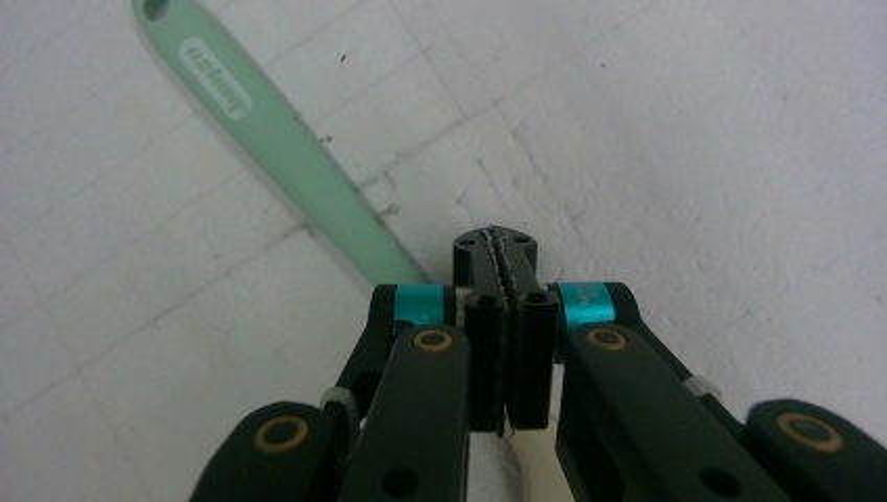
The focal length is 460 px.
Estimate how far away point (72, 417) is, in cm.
12.0
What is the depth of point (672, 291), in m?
0.108
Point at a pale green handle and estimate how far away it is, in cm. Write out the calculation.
Pixel: (208, 59)
Endpoints: (255, 161), (301, 121)
Span in pixels = √((301 − 255)² + (161 − 121)²) = 61 px
Actual span ≈ 1.6 cm
Distance = focal length × actual span / span in pixels = 460 × 1.6 / 61 = 12.1 cm
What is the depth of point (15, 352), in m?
0.121
